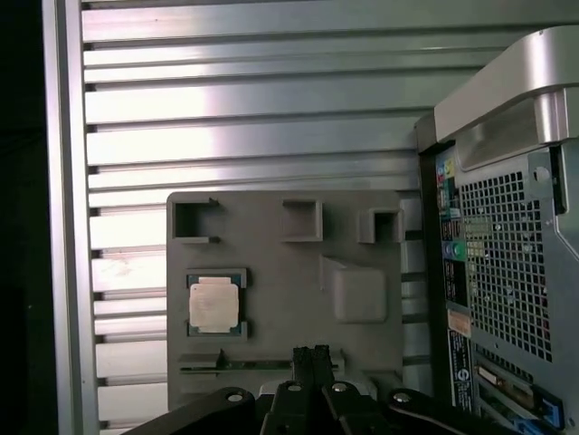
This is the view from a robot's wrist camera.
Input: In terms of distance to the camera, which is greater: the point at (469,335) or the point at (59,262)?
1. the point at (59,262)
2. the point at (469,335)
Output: 1.
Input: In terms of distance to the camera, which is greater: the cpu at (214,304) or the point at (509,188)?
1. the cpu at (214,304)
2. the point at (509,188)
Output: 1.
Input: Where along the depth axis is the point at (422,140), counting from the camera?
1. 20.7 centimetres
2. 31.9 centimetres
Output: 2.
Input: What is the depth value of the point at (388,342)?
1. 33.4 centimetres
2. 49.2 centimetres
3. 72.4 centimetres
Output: 1.
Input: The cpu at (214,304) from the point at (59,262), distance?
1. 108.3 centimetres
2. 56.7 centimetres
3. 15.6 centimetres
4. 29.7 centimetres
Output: 3.
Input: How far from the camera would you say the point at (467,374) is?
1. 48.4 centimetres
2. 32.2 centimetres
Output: 2.
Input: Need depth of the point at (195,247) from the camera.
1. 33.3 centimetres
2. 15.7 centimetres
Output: 1.
